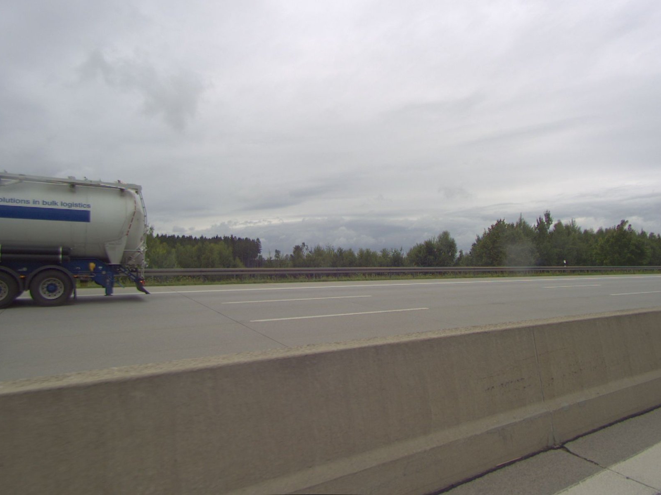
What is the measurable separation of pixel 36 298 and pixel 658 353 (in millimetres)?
14974

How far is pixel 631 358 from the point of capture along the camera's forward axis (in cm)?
423

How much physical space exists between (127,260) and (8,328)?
16.9ft

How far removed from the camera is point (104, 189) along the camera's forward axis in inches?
499

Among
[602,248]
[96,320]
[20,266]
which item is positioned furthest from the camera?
[602,248]

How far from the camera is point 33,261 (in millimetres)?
11786

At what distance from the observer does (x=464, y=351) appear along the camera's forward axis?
9.72ft

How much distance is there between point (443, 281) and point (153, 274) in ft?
50.2

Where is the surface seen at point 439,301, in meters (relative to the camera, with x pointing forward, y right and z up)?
(14.01, 3.73, -1.79)

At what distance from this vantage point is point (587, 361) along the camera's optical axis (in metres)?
3.77

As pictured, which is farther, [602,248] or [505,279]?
[602,248]

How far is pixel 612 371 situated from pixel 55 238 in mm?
13518

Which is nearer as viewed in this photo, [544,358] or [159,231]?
[544,358]

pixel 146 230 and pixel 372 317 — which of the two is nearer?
pixel 372 317

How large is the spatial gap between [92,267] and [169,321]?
5.17 m

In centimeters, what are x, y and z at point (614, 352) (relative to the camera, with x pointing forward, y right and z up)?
(406, 277, -99)

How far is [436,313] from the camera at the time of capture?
11577 mm

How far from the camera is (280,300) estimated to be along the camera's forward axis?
13466mm

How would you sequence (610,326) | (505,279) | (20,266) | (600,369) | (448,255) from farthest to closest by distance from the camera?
(448,255) → (505,279) → (20,266) → (610,326) → (600,369)

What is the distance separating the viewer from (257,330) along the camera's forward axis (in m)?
8.56

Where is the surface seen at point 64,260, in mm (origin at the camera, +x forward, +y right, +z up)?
(12225, -8176, -394)

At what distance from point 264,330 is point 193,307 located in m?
3.69

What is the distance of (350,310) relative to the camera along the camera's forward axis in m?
11.7
